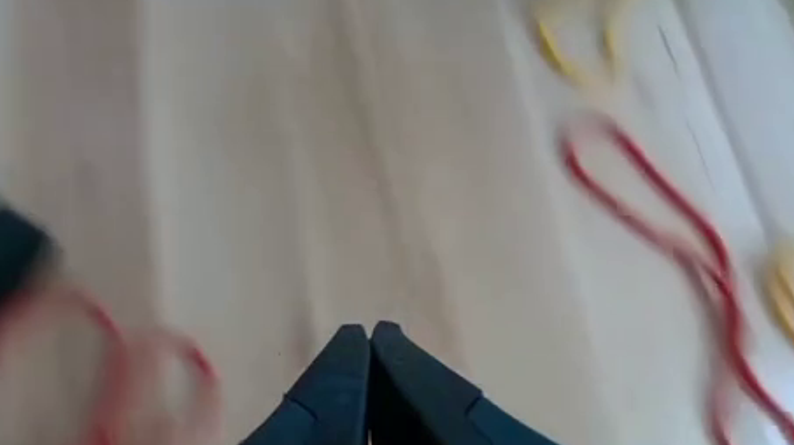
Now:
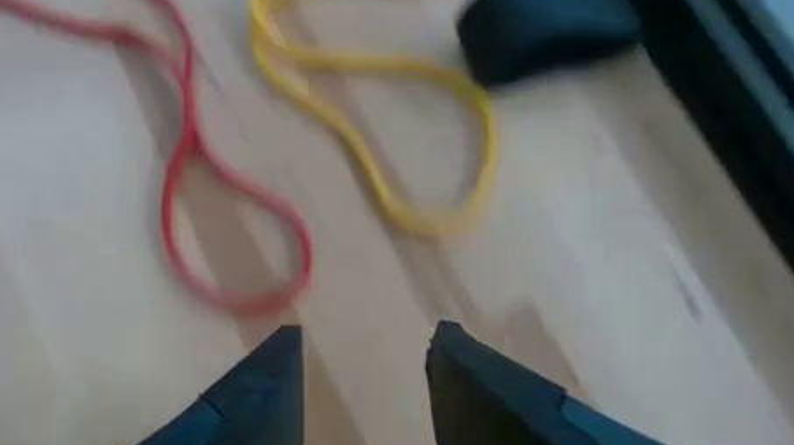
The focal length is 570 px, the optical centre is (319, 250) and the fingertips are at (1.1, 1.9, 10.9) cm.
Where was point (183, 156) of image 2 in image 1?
[722, 359]
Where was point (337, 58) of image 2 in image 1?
out of view
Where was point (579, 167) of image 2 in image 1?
out of view
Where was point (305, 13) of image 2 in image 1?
out of view
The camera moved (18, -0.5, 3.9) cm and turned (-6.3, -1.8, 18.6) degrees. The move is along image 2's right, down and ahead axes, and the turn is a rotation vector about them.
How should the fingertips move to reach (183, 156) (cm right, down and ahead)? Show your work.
In image 1: (722, 359)
Lens distortion: small
Corrected for the turn = (722, 359) rotated by (6.3, 1.8, -18.6) degrees = (752, 159)
Parallax in x = 752 - 183 = 569 px
Pixels from centre = 752 - 319 = 433 px
Depth = (focal length * move right - pixels from centre * move ahead) / parallax = (570 * 18 - 433 * 3.9) / 569 = (10260 - 1688.7) / 569 = 8571.3 / 569 = 15.1 cm
Right of the camera = (x - centre x) * depth / focal length = (183 - 319) * 15.1 / 570 = -3.6 cm
Down from the camera = (y - centre y) * depth / focal length = (156 - 250) * 15.1 / 570 = -2.5 cm
Offset = (right, down, depth) - fingertips = (-3.6, -2.5, 15.1) - (1.1, 1.9, 10.9) = (-4.7, -4.4, 4.2) cm
Between the fingers? no
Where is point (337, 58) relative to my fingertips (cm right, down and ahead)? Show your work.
In image 1: out of view, so can't triangulate
Depth by eye: about 15.7 cm
Right of the camera = (x - centre x) * depth / focal length = (337 - 319) * 15.7 / 570 = 0.5 cm
Down from the camera = (y - centre y) * depth / focal length = (58 - 250) * 15.7 / 570 = -5.3 cm
Offset = (right, down, depth) - fingertips = (0.5, -5.3, 15.7) - (1.1, 1.9, 10.9) = (-0.6, -7.2, 4.8) cm
Between the fingers? no
